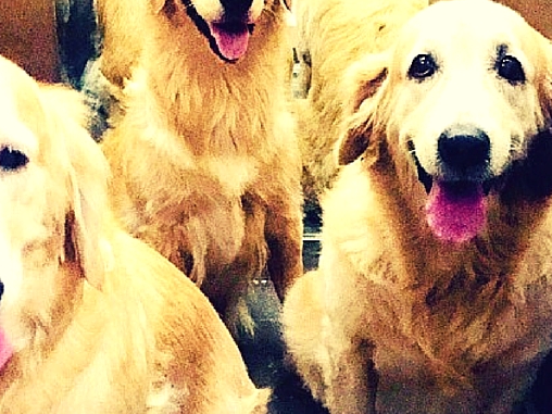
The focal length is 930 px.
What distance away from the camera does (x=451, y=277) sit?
1.81m

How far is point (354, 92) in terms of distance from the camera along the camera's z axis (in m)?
1.97

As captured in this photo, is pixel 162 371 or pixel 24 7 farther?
pixel 24 7

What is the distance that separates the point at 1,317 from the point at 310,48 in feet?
7.86

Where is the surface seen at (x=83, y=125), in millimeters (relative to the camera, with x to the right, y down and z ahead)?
(-284, -119, 1371)

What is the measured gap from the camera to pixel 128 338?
136 centimetres

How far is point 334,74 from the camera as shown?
308cm

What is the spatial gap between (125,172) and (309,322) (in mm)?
643

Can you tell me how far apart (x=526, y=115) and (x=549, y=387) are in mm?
736

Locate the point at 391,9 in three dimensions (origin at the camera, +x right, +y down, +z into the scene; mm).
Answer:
(370, -632, 3010)

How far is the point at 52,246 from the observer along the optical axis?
119cm

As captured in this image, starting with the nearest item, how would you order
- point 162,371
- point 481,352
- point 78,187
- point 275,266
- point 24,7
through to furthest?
point 78,187 < point 162,371 < point 481,352 < point 275,266 < point 24,7

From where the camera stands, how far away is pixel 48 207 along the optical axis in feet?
3.83

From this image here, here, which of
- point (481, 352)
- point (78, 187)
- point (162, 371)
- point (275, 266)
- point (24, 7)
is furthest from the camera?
point (24, 7)

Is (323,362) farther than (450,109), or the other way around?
(323,362)

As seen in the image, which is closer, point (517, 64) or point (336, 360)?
point (517, 64)

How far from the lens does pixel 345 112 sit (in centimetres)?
198

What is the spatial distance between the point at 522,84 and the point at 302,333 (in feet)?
2.90

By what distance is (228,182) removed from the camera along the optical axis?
2421mm

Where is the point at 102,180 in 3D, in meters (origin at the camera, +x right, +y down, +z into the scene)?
(-0.24, -0.04, 1.27)

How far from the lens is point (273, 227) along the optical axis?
2568 mm

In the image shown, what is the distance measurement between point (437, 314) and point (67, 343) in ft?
2.72

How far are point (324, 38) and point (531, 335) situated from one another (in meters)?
1.62
